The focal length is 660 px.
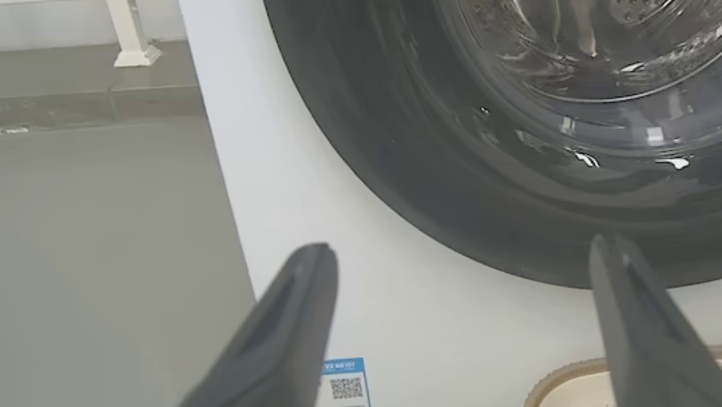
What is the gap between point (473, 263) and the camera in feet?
1.569

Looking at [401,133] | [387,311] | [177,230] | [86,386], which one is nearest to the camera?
[401,133]

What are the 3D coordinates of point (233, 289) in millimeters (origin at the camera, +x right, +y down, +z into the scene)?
(-141, 99, 803)

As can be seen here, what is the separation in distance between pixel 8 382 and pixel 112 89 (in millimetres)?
571

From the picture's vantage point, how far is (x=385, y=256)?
1.559 ft

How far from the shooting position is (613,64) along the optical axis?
0.435m

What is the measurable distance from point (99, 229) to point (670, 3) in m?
0.776

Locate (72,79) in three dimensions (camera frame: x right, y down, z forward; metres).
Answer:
(-0.490, -0.214, 1.219)

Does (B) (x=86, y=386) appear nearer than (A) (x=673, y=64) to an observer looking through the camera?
No

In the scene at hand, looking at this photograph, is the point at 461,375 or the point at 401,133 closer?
the point at 401,133

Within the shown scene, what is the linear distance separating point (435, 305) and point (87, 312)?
471mm

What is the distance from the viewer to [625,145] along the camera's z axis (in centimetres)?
43.2

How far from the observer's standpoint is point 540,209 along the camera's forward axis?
1.372 feet

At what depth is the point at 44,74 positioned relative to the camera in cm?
125.1

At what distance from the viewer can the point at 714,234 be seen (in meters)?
0.414

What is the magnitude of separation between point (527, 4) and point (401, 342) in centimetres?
27.2

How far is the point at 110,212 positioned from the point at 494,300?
2.111 ft

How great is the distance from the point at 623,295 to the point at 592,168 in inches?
13.95

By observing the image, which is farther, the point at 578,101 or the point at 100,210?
the point at 100,210

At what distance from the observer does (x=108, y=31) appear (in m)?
1.303

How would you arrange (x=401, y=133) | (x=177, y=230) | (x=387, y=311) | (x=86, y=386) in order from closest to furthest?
(x=401, y=133) → (x=387, y=311) → (x=86, y=386) → (x=177, y=230)

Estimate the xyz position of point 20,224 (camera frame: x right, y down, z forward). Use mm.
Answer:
(-449, 26, 977)

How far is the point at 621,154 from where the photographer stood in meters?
0.425
